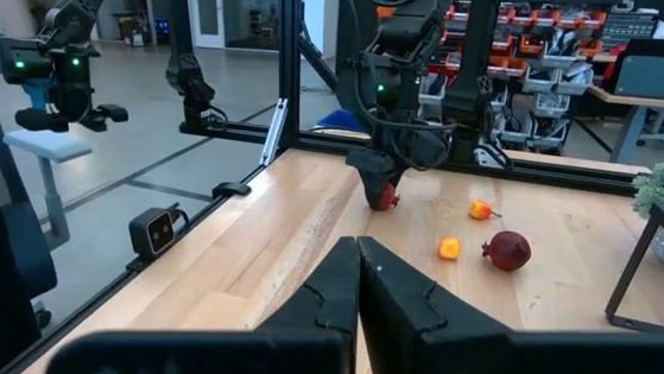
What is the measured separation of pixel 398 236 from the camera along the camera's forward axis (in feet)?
1.79

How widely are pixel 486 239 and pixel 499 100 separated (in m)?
1.99

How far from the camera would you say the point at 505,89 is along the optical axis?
227.3 centimetres

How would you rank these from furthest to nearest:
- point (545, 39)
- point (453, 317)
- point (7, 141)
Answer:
1. point (545, 39)
2. point (7, 141)
3. point (453, 317)

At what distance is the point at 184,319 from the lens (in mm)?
382

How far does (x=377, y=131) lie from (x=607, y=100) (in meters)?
2.04

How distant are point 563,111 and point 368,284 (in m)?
2.46

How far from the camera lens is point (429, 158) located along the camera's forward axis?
54.6cm

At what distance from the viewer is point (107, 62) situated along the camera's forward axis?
5.18 metres

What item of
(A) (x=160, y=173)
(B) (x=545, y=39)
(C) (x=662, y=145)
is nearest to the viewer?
(B) (x=545, y=39)

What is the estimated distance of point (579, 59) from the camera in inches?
81.10

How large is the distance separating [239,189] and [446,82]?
82.35 inches

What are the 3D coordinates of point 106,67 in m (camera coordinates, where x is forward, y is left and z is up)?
(5.317, 3.211, 1.706)

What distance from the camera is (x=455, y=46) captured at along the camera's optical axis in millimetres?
2381

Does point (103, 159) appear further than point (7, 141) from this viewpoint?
Yes

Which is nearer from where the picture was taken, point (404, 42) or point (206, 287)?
point (206, 287)

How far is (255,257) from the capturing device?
0.48m

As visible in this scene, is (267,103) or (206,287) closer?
(206,287)

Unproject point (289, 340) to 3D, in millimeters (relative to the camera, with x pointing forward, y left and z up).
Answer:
(35, 4, -14)

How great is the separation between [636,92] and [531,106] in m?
0.47

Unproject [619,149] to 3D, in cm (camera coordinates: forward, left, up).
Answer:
(236.6, -172.7, 22.9)

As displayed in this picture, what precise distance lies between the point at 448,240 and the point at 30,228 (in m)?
1.10

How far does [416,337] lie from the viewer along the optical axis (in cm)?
5.9
